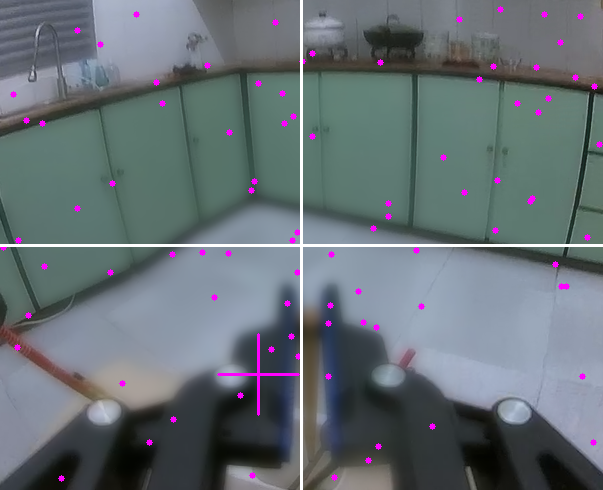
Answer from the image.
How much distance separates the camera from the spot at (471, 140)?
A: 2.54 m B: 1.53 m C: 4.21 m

B

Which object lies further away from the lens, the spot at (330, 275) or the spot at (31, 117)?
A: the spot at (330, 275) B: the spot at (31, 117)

A

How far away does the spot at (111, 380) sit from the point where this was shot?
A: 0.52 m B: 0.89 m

A

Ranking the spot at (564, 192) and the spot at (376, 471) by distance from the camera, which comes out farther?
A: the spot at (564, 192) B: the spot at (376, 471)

A

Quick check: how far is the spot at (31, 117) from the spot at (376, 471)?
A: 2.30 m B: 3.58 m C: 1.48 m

C

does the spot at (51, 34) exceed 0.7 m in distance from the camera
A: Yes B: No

A

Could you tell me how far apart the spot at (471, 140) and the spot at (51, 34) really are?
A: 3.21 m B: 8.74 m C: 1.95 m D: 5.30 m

C

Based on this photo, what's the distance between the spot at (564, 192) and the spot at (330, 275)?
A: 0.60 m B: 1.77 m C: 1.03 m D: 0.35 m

C

